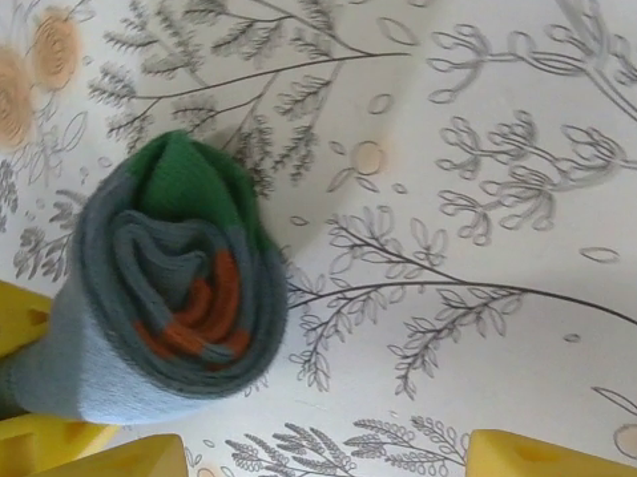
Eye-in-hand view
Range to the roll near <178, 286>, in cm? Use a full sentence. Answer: Along the camera's viewing axis, the roll near <178, 286> is 12.8 cm out.
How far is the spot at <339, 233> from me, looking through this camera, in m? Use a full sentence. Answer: The range from the camera to the spot at <339, 233> is 0.143 m.
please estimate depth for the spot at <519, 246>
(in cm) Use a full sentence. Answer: From where the picture was taken, the spot at <519, 246> is about 11.8 cm away.
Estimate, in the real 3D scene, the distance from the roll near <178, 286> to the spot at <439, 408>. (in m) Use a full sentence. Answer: The vector from the roll near <178, 286> to the spot at <439, 408> has a length of 0.074 m.
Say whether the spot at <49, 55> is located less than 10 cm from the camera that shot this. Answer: No
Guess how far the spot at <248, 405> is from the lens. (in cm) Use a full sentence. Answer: The spot at <248, 405> is at a depth of 17.0 cm.
